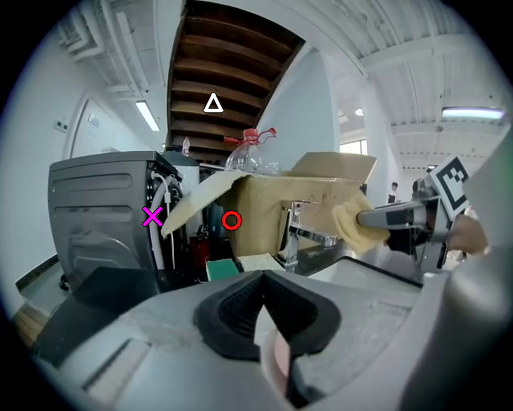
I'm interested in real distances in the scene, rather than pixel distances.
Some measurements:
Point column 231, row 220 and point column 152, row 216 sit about 10.6 in from each other.
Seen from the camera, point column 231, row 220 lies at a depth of 18.0 in.
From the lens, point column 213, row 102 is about 48.9 in away.
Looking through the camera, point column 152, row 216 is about 11.7 in away.
